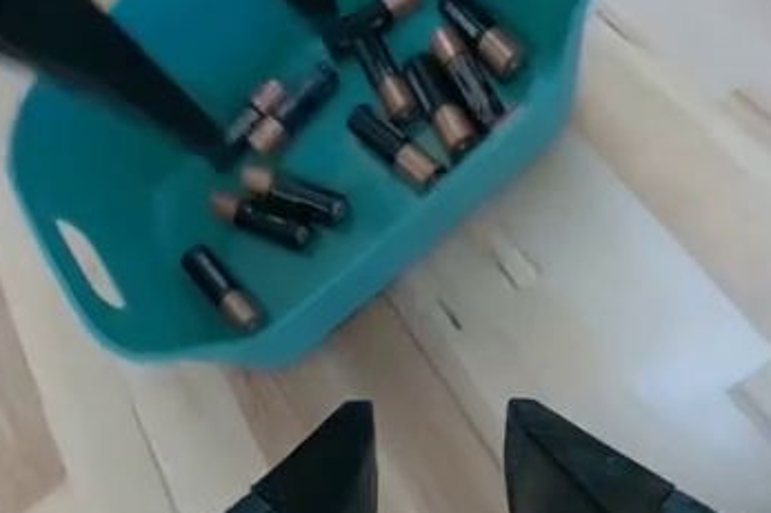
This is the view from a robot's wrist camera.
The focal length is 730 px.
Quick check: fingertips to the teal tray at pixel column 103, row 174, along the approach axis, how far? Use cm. 21.4 centimetres.
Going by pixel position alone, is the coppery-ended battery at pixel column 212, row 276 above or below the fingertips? Above.
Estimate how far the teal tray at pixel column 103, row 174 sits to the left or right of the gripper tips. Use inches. Left 4.9 inches.
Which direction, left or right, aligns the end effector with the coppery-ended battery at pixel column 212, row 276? Left.
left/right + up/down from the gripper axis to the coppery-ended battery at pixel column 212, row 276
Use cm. Left 7.8 centimetres and down 3.5 centimetres.
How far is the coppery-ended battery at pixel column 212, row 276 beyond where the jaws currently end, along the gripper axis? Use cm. 19.6 centimetres.
